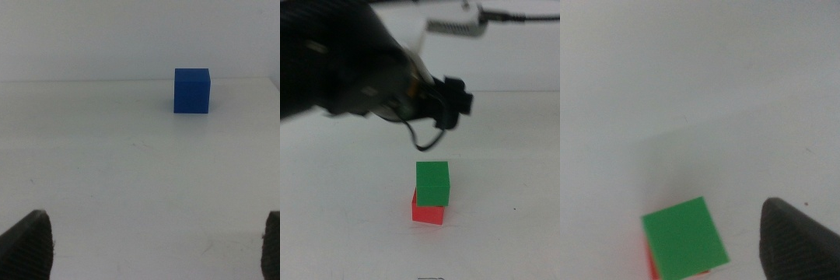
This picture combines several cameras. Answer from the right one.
In the left-right direction, the green cube @ (685, 238) is displaced from the claw by 0.8 inches to the right.
In the pointing direction, the distance still to close between the jaws and the green cube @ (685, 238) is 3.7 inches.
To face the green cube @ (685, 238) head-on, the arm should shift in its camera frame down.
